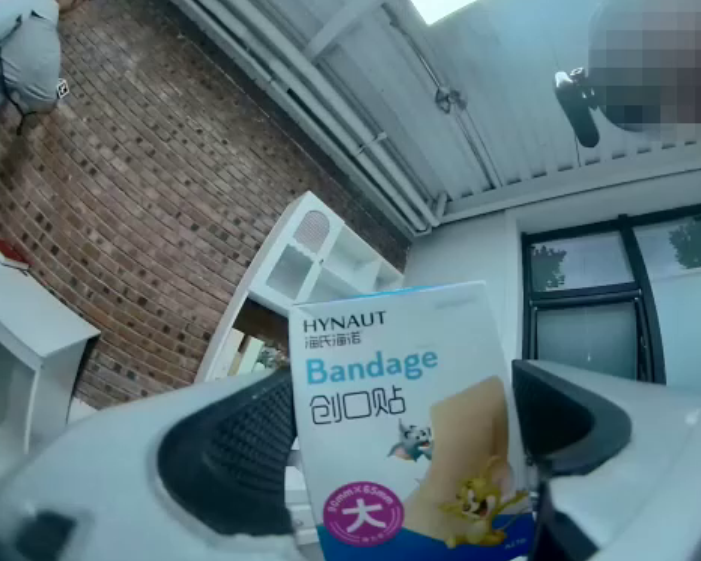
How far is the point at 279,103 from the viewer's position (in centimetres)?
149.8

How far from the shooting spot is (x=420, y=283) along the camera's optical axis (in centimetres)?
209.0

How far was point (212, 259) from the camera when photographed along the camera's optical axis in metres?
1.271

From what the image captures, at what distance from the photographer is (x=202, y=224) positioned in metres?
1.232

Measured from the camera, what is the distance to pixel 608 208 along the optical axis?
1.056 metres

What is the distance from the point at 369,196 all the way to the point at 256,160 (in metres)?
1.061

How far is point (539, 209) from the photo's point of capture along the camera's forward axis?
57.08 inches

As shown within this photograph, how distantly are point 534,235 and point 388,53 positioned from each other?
2.010 metres

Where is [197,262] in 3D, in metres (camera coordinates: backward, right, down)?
(-1.219, -0.868, -0.088)

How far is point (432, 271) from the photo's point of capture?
206.2cm

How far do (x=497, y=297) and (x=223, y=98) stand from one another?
2.435 m

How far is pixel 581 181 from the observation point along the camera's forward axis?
111.7 centimetres

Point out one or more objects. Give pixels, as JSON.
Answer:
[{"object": "box", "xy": [405, 435]}]

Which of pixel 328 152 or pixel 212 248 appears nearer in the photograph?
pixel 212 248

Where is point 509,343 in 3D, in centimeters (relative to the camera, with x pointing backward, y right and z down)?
(-123.3, 101.1, 44.0)

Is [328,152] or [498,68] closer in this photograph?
[498,68]

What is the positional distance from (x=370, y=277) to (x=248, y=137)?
1.317m

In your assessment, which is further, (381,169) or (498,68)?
(381,169)
